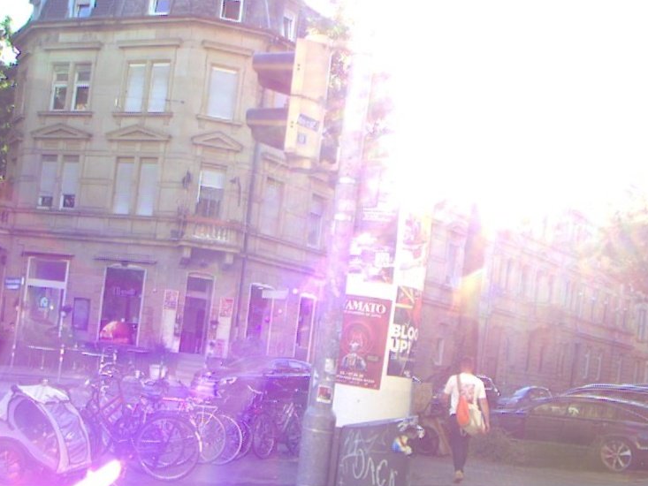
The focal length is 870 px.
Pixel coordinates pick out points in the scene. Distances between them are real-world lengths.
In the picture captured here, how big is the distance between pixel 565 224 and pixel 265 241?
28623 millimetres

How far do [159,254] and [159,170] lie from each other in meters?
2.91

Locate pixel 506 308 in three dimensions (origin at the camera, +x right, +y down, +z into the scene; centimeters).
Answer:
(980, 356, 4897)

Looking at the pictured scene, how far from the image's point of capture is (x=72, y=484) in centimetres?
839

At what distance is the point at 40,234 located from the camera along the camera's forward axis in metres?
32.5

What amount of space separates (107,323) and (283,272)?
7.00 metres

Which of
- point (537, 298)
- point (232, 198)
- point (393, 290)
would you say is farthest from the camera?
point (537, 298)

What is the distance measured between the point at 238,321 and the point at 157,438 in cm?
2139

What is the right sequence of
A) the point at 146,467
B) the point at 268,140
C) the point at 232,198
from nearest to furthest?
the point at 268,140
the point at 146,467
the point at 232,198

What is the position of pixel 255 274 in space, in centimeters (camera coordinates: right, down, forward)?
(-259, 111, 3246)

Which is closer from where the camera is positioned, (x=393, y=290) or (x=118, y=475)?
(x=118, y=475)

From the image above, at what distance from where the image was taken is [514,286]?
5023 centimetres

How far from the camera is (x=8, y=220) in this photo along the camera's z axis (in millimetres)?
33476

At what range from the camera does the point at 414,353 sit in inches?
486

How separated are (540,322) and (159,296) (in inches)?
1083

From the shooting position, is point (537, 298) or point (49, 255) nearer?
point (49, 255)

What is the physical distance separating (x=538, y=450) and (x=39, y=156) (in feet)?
76.3

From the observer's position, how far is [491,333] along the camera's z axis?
47.9m

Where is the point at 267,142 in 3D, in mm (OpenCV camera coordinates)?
(-295, -481, 4494)

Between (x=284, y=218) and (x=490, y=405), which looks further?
(x=284, y=218)

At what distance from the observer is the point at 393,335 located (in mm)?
12137

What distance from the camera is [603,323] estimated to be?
62.0 metres

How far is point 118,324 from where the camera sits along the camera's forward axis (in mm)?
31193
